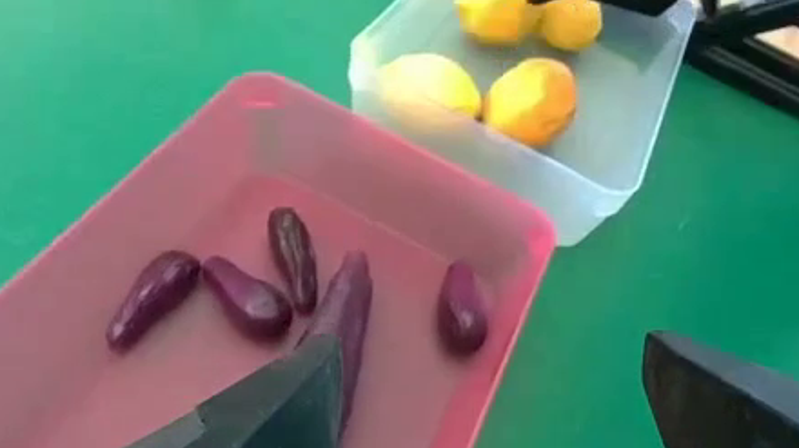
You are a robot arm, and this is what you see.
Query: Is the eggplant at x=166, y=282 too wide for gripper fingers that max out at 0.4in? Reply YES or NO.
Result: YES
Query: one word, left or right: which side of the eggplant is the yellow lemon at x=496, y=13 on in the picture?
Result: right
Query: Direction in the image for moving the eggplant to the yellow lemon? Answer up or down.
Result: up
Query: With respect to the camera, is the yellow lemon moved farther or closer when it's brought to the eggplant?
Result: closer
